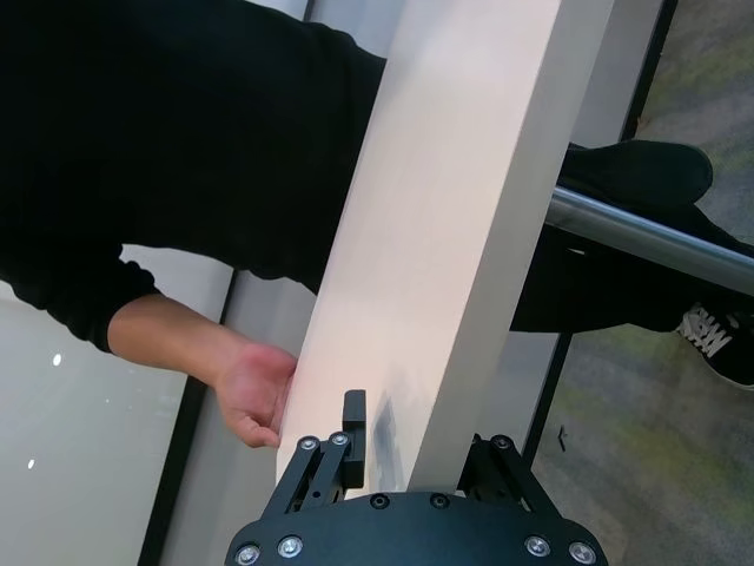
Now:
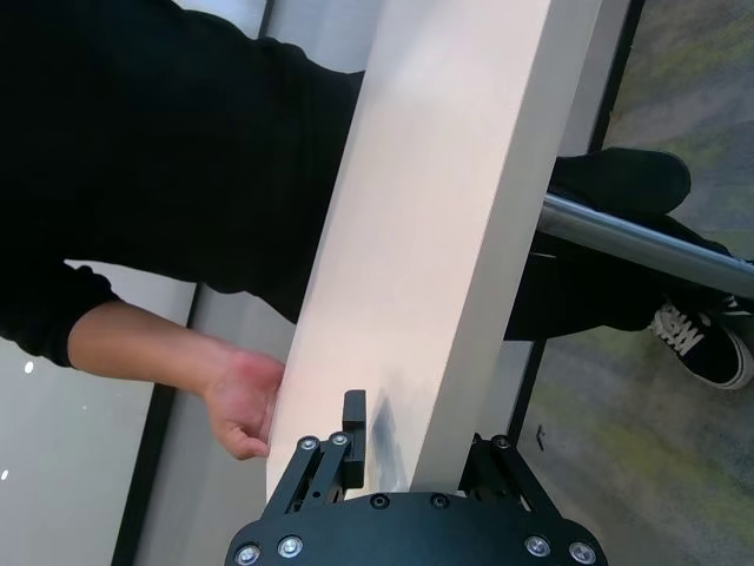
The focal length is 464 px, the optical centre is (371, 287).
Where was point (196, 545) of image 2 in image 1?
[223, 531]
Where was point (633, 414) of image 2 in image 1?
[657, 415]
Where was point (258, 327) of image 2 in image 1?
[289, 321]
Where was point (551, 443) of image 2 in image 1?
[573, 444]
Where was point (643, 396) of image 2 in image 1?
[668, 398]
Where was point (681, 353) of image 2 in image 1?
[708, 355]
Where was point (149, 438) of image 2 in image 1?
[182, 425]
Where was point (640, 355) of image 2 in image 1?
[666, 357]
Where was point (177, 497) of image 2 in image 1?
[206, 483]
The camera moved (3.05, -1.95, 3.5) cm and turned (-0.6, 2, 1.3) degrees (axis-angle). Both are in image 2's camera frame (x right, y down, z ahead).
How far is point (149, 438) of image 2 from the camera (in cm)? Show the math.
In image 1: (182, 425)
Lens distortion: small
Corrected for the turn = (182, 425) rotated by (0.6, -2, -1.3) degrees = (167, 426)
Disparity in x = 167 - 149 = 18 px
Pixels from centre = 167 - 371 = -204 px
Depth = (focal length * move right - pixels from centre * move ahead) / disparity = (464 * 3.05 - (-204) * 3.5) / 18 = (1415.2 - (-714)) / 18 = 2129.2 / 18 = 118.3 cm
